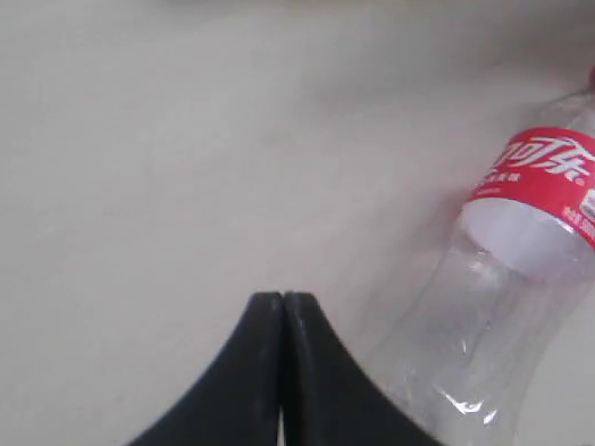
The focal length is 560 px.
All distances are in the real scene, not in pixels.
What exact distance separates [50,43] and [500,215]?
27.8 centimetres

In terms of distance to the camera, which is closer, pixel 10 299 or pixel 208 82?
pixel 10 299

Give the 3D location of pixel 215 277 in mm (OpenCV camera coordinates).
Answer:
(-42, 28, 285)

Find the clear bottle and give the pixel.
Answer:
(534,246)

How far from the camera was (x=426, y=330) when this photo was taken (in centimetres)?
27.6

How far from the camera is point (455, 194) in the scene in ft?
0.998

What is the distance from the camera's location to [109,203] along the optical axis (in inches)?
11.77

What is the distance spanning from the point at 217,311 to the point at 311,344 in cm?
19.0

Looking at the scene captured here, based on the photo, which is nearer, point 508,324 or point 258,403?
point 258,403

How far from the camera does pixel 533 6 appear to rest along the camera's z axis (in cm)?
35.5

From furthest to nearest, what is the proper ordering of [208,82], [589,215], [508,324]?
[208,82] → [508,324] → [589,215]

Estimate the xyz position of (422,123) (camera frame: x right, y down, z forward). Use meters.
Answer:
(0.072, -0.058, 0.321)

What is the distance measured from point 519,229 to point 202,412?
202mm

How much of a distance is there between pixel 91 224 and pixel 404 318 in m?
0.168

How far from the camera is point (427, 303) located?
28.1 centimetres

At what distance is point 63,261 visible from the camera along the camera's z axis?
28.7cm

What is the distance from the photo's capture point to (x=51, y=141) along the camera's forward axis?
0.312 metres

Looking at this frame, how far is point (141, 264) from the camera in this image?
28.7 cm
